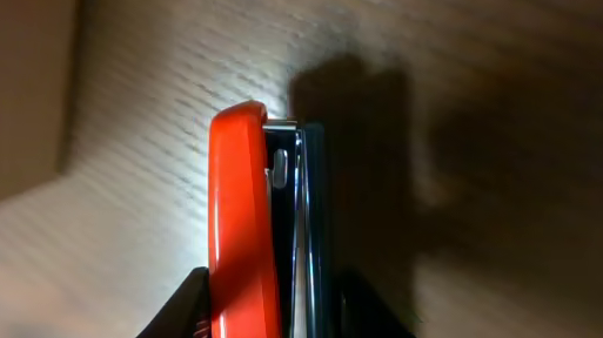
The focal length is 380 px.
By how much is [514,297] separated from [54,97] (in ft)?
0.51

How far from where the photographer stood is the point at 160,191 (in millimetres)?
127

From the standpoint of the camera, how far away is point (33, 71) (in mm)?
126

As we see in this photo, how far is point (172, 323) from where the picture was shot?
6.6cm

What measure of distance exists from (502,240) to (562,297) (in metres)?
0.02

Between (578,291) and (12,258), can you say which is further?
(12,258)

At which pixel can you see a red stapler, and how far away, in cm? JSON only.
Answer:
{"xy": [245, 229], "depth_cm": 7.2}

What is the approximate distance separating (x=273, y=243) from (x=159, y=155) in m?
0.07

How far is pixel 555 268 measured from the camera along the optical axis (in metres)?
0.10

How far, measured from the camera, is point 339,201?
108 mm

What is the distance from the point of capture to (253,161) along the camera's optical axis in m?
0.07

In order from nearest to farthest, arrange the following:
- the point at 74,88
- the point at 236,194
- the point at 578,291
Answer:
the point at 236,194
the point at 578,291
the point at 74,88

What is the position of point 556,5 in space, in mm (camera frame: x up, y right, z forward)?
(33, 51, 78)

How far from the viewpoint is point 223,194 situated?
0.238 ft

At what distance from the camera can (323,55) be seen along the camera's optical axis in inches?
3.75

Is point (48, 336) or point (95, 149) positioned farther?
point (48, 336)

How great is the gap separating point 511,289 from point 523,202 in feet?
0.08

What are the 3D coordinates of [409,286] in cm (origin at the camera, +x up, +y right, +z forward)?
(-3.3, 3.0, 11.0)
